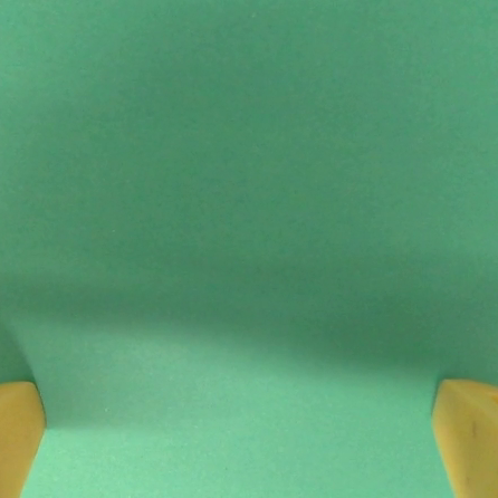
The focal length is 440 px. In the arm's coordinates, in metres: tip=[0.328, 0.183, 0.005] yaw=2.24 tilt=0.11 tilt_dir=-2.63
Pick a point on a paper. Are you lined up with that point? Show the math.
Paper: pixel (235, 187)
Spot straight below the gripper: (237, 400)
Error right in the picture: about -0.001 m
Error up in the picture: about 0.047 m
Picture right, in the arm's axes = (cos(yaw), sin(yaw)) = (cos(2.24), sin(2.24)) = (-0.620, 0.784)
Picture up, in the arm's axes = (-sin(yaw), cos(yaw)) = (-0.784, -0.620)
Move = error right * picture right + error up * picture up = -0.001 * (-0.620, 0.784) + 0.047 * (-0.784, -0.620) = (-0.036, -0.030) m
New position = tip + move = (0.328, 0.183) + (-0.036, -0.030) = (0.292, 0.153) m
Length of the move = sqrt((-0.036)^2 + (-0.030)^2) = 0.047 m
Lined up (within 0.02 m)? 0.047 >= 0.02, so no
